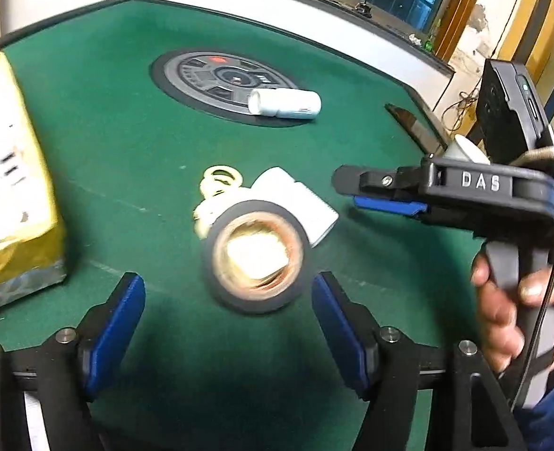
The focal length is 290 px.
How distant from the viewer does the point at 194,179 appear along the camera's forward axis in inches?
8.11

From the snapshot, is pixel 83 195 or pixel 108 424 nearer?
pixel 108 424

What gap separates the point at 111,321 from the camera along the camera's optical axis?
76mm

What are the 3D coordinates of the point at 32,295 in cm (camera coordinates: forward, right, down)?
(10.9, -12.4, 4.1)

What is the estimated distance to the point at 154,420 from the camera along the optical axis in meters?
0.104

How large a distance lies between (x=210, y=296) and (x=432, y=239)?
0.766ft

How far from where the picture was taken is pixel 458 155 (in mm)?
321

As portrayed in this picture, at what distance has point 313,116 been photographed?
0.320 m

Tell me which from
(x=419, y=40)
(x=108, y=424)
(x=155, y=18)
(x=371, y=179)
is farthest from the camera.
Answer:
(x=419, y=40)

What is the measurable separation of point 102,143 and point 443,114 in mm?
1628

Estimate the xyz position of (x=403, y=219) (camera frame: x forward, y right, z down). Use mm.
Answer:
(273, 128, -4)

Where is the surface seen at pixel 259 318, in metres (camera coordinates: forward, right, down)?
(0.159, -0.009, 0.053)

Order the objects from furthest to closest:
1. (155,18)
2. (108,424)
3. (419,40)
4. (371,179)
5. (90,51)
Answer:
(419,40) > (155,18) > (90,51) > (371,179) > (108,424)

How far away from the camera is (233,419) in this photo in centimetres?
11.9

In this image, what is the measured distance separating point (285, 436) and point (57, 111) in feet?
0.996

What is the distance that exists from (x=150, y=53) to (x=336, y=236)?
33.5 centimetres

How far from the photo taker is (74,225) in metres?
0.145

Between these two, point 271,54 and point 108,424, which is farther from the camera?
point 271,54

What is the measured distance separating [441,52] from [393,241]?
1358 millimetres

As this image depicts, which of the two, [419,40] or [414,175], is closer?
[414,175]

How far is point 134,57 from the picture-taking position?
300 mm

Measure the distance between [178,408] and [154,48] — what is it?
42.3cm

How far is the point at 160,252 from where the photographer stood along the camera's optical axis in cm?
16.0
